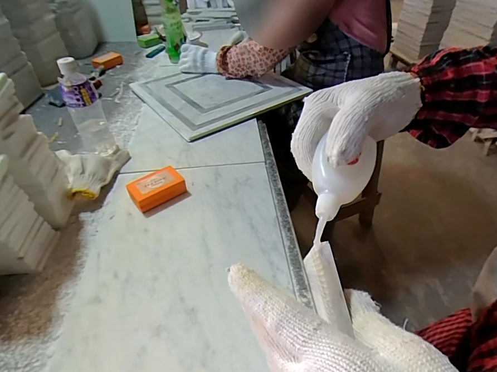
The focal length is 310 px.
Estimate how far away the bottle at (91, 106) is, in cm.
65.8
